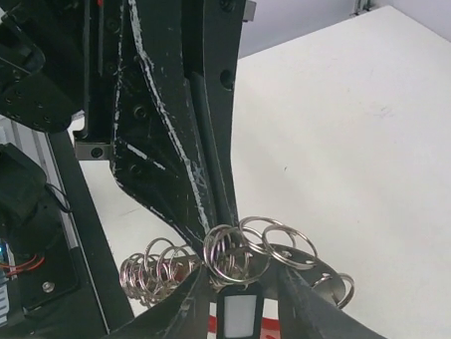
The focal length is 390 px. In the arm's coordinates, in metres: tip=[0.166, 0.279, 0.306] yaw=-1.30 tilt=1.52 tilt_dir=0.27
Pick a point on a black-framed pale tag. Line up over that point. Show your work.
Black-framed pale tag: pixel (238, 321)
Going straight down, the gripper lands at: (246, 293)
Offset right in the picture ≈ -0.005 m
Offset up in the picture ≈ -0.007 m
Picture right, in the arm's axes = (cos(yaw), sin(yaw)) = (cos(-1.30), sin(-1.30)) = (0.267, -0.964)
Picture up, in the arm's axes = (-sin(yaw), cos(yaw)) = (0.964, 0.267)
Move = offset right × picture right + offset up × picture up = -0.005 × (0.267, -0.964) + (-0.007) × (0.964, 0.267) = (-0.008, 0.003) m
New position = tip + move = (0.166, 0.279) + (-0.008, 0.003) = (0.158, 0.282) m
Distance to move = √((-0.008)² + 0.003²) = 0.009 m
Lined up before moving (within 0.02 m)? 0.009 < 0.02, so yes
